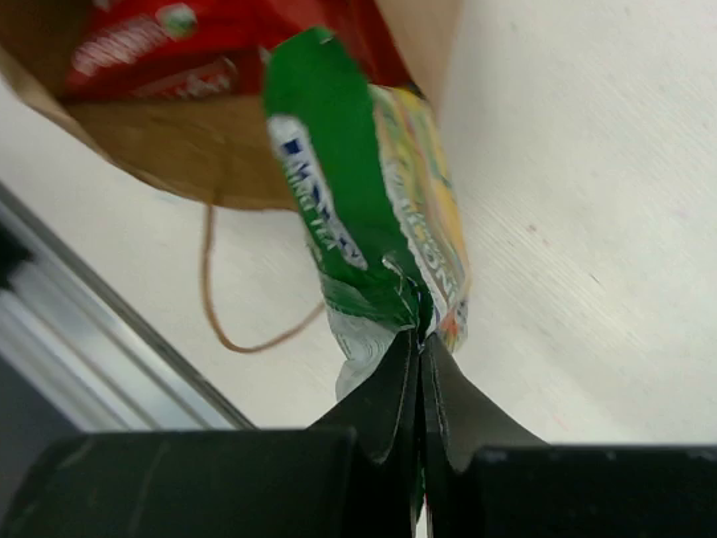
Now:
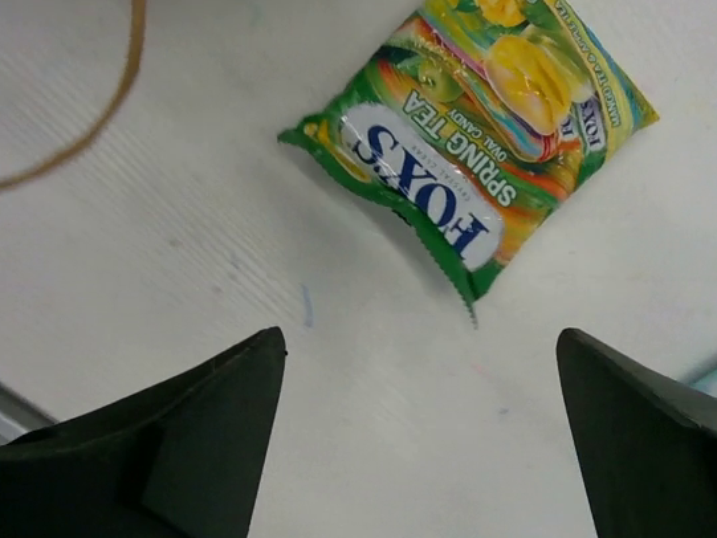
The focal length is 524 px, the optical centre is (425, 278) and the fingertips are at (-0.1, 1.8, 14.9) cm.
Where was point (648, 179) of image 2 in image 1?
[689, 277]
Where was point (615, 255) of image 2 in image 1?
[666, 335]
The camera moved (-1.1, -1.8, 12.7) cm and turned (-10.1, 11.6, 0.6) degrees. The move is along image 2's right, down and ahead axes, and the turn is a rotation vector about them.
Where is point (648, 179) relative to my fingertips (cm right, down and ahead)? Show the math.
Match in image 1: (689, 277)
Lens distortion: small
Without the rotation = (689, 277) rotated by (10.1, -11.6, -0.6) degrees = (569, 185)
Parallax in x = 569 - 648 = -79 px
Pixels from centre = 569 - 425 = 144 px
Depth = (focal length * move right - pixels from centre * move ahead) / parallax = (524 * (-1.1) - 144 * 12.7) / (-79) = (-576.4 - 1828.8) / (-79) = -2405.2 / (-79) = 30.4 cm
Right of the camera = (x - centre x) * depth / focal length = (648 - 425) * 30.4 / 524 = 12.9 cm
Down from the camera = (y - centre y) * depth / focal length = (179 - 278) * 30.4 / 524 = -5.7 cm
From the fingertips = (right, down, depth) - fingertips = (12.9, -5.7, 30.4) - (-0.1, 1.8, 14.9) = (13.0, -7.5, 15.5) cm
Between the fingers? no
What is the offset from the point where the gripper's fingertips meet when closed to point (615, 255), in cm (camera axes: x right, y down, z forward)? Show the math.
Match in image 1: (666, 335)
Lens distortion: small
Without the rotation = (666, 335) rotated by (10.1, -11.6, -0.6) degrees = (546, 240)
Parallax in x = 546 - 615 = -69 px
Pixels from centre = 546 - 425 = 121 px
Depth = (focal length * move right - pixels from centre * move ahead) / parallax = (524 * (-1.1) - 121 * 12.7) / (-69) = (-576.4 - 1536.7) / (-69) = -2113.1 / (-69) = 30.6 cm
Right of the camera = (x - centre x) * depth / focal length = (615 - 425) * 30.6 / 524 = 11.1 cm
Down from the camera = (y - centre y) * depth / focal length = (255 - 278) * 30.6 / 524 = -1.3 cm
From the fingertips = (right, down, depth) - fingertips = (11.1, -1.3, 30.6) - (-0.1, 1.8, 14.9) = (11.2, -3.1, 15.7) cm
Between the fingers? no
